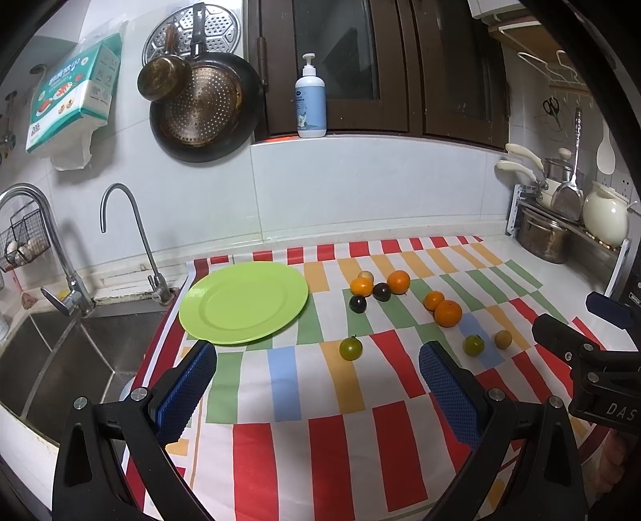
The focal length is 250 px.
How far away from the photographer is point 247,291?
0.416 m

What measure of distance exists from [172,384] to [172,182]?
1.561ft

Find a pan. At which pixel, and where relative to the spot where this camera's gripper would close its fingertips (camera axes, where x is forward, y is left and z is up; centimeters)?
(204, 116), offset (20.0, 19.5, 30.3)

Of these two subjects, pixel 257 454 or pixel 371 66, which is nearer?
pixel 257 454

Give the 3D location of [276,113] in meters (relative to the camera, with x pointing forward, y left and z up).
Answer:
(0.441, 0.087, 0.339)

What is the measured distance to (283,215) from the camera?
496 mm

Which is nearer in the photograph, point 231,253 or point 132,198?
point 132,198

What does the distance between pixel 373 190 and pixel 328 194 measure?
0.325 ft

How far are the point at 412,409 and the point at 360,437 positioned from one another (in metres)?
0.063

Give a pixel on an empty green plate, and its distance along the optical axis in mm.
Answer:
(243, 301), 395 mm

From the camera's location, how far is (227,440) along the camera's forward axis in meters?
0.196

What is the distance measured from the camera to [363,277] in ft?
1.341

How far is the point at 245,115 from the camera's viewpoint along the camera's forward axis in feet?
1.158

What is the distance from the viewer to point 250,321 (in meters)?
0.351

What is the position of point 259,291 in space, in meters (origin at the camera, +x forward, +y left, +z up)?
(0.413, 0.099, -0.033)

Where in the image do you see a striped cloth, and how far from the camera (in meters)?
[296,384], 0.259 meters

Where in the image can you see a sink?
(52, 360)

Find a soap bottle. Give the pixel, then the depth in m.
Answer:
(310, 104), 0.394 m

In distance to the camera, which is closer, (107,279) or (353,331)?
(353,331)

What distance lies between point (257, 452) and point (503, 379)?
29.5 cm

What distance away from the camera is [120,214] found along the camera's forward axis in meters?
0.415

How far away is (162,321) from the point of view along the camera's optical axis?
14.16 inches
